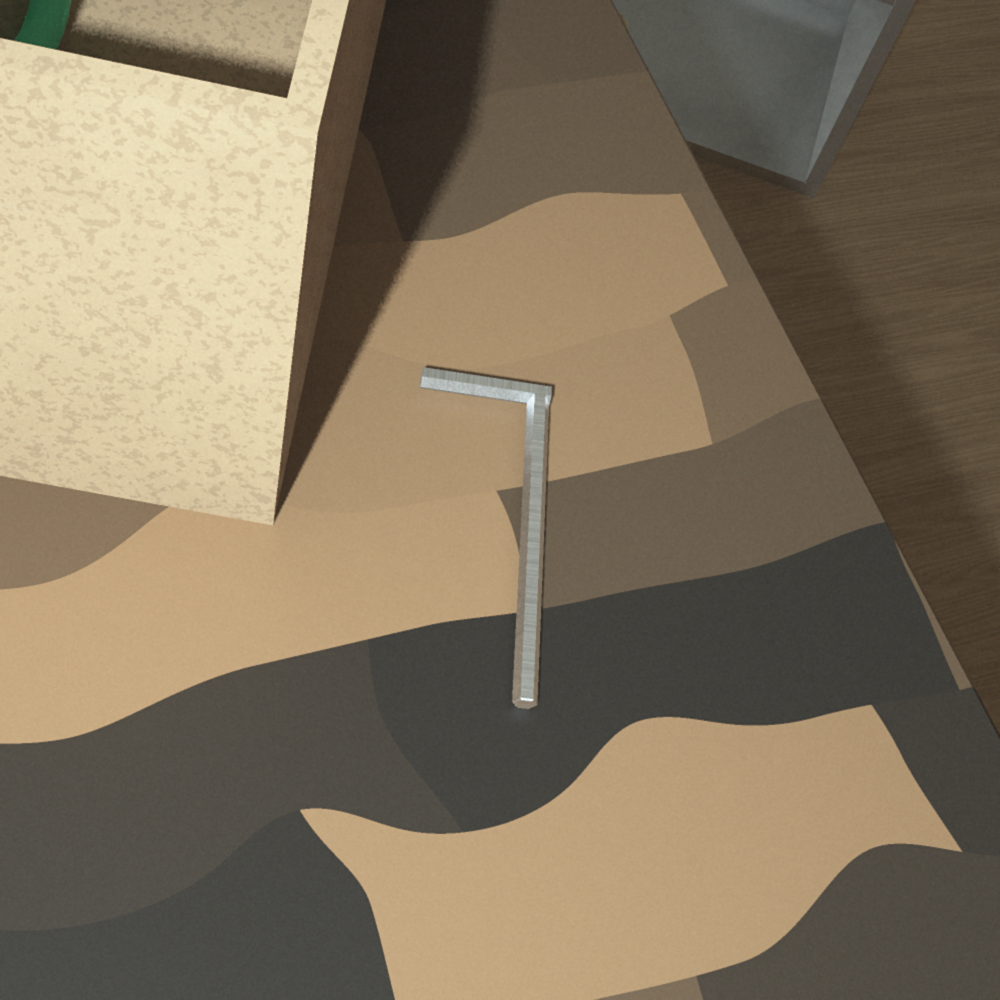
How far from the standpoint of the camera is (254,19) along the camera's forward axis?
415 mm

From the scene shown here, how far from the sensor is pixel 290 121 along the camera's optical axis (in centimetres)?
23.7

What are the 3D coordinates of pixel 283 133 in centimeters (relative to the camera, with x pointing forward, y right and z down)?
(23.8, -3.4, -5.7)

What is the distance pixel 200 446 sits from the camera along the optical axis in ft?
1.029

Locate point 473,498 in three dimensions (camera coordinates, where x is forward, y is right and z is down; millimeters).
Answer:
(350, -6, 0)

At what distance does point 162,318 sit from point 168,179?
0.121 feet

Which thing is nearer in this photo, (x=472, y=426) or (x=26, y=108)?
(x=26, y=108)

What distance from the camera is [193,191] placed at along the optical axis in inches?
9.87

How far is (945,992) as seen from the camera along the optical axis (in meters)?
0.309

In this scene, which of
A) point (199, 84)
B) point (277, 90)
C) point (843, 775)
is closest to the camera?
point (199, 84)

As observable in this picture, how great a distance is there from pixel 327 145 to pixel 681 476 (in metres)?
0.132

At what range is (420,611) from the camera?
1.090 ft

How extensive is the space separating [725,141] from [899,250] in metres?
0.218

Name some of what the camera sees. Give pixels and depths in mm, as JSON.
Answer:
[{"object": "hex key", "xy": [529, 513], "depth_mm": 345}]

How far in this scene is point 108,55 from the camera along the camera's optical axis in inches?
15.68

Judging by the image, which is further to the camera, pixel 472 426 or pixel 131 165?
pixel 472 426

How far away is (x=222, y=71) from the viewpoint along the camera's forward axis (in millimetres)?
403

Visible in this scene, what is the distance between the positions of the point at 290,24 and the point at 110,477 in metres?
0.156
